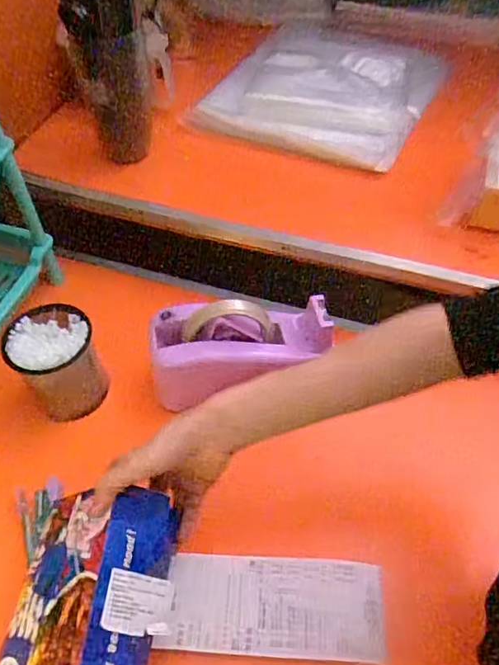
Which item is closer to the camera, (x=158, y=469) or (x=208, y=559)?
(x=158, y=469)

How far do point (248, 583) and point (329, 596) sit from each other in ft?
0.23

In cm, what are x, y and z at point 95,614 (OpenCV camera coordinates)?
(-10.6, 19.3, 35.8)

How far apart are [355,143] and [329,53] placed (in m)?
0.18

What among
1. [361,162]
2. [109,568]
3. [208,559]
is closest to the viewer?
[109,568]

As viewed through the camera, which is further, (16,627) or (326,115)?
(326,115)

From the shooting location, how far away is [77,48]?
2.068ft

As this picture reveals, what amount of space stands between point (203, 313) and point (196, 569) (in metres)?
0.24

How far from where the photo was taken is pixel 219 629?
0.45 metres

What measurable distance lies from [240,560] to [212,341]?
8.10 inches

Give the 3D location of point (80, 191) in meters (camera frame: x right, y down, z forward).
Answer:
(-0.212, -0.176, 0.668)

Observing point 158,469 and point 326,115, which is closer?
point 158,469

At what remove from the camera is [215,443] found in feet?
1.34

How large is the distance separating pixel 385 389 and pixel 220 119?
47.4 cm

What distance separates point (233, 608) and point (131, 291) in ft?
1.32

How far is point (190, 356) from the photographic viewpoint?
1.727ft

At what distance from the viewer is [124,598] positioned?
1.242 feet

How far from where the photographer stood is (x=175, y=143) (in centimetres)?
74.0

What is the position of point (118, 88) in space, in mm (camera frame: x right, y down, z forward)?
(-165, -306, 676)

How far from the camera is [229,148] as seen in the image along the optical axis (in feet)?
2.37

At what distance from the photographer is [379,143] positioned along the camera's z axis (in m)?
0.70

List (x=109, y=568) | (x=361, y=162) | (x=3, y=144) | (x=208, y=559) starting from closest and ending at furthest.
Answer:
(x=109, y=568)
(x=208, y=559)
(x=3, y=144)
(x=361, y=162)

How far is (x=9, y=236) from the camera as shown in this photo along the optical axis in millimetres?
655
